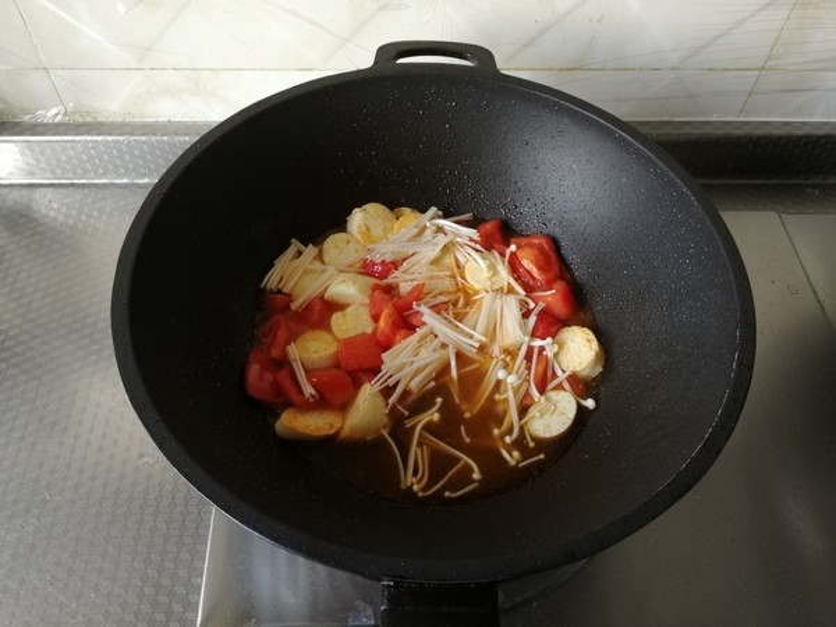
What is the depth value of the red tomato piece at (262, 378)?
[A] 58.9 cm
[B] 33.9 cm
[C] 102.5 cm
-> [A]
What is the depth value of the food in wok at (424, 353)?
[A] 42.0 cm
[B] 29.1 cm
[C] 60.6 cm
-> [C]
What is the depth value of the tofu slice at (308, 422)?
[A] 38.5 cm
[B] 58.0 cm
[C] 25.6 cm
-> [B]
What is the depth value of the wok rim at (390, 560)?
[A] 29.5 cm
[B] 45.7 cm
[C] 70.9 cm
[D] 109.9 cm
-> [B]
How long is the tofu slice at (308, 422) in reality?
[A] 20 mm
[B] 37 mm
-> [B]
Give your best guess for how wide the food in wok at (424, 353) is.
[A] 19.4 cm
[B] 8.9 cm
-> [A]
